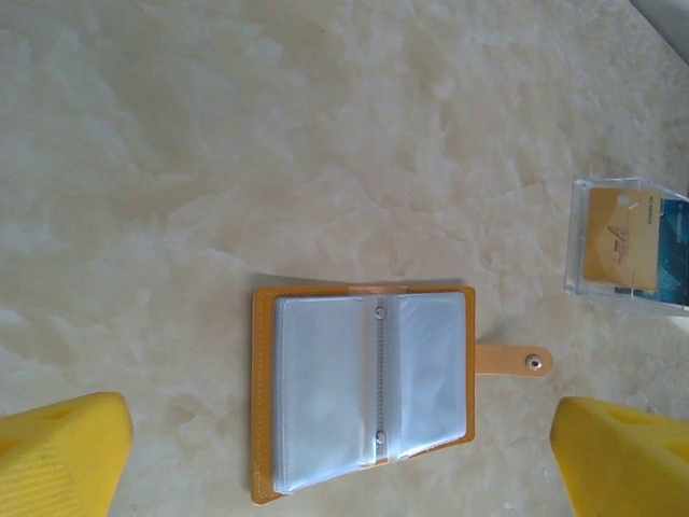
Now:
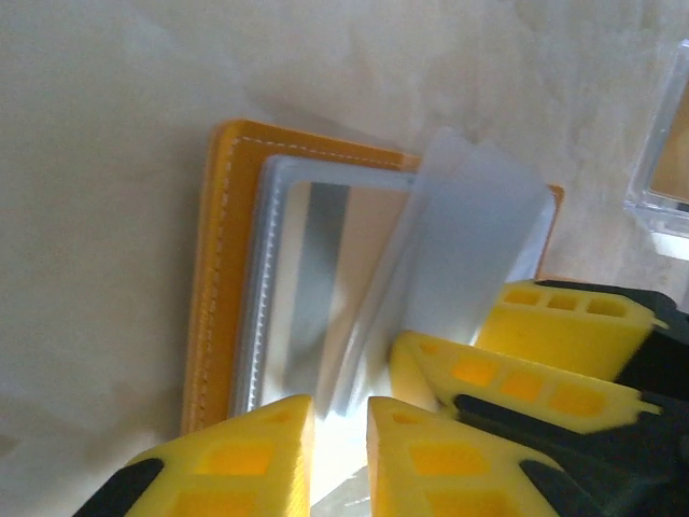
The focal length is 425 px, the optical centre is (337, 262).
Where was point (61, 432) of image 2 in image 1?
[209, 414]
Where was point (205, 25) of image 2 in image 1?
[257, 255]
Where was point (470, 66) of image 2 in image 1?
[388, 239]
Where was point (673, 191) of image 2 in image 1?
[604, 279]
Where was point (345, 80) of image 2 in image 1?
[317, 261]
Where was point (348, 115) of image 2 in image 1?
[320, 275]
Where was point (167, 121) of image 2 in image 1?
[245, 290]
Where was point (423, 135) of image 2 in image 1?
[365, 276]
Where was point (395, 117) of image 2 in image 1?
[346, 272]
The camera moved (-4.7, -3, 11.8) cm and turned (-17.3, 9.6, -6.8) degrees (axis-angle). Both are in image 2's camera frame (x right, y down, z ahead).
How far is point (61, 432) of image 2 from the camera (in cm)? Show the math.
Match in image 1: (209, 414)
Lens distortion: small
Without the rotation = (209, 414) rotated by (17.3, -9.6, 6.8) degrees = (126, 265)
Disparity in y = 265 - 432 = -167 px
Pixels from centre = 265 - 262 = 3 px
Depth = (focal length * move down - pixels from centre * move ahead) / disparity = (425 * (-3) - 3 * 11.8) / (-167) = (-1275 - 35.4) / (-167) = -1310.4 / (-167) = 7.8 cm
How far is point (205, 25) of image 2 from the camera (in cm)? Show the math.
Match in image 1: (257, 255)
Lens distortion: small
Without the rotation = (257, 255) rotated by (17.3, -9.6, 6.8) degrees = (182, 103)
Disparity in y = 103 - 25 = 78 px
Pixels from centre = 103 - 262 = -159 px
Depth = (focal length * move down - pixels from centre * move ahead) / disparity = (425 * (-3) - (-159) * 11.8) / 78 = (-1275 - (-1876.2)) / 78 = 601.2 / 78 = 7.7 cm
